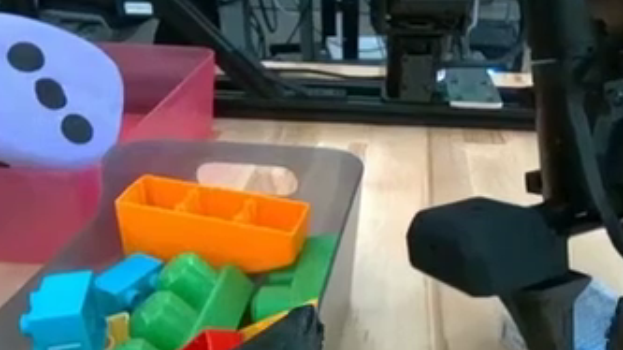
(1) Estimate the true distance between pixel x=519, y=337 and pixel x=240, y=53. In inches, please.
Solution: Somewhere around 15.3 inches.
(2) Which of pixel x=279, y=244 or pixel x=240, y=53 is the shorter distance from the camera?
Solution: It looks like pixel x=279, y=244 is nearer.
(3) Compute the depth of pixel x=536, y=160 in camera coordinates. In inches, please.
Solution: It's roughly 20.1 inches from the lens.
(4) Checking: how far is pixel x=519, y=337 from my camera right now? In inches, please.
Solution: Looks like 11.8 inches.
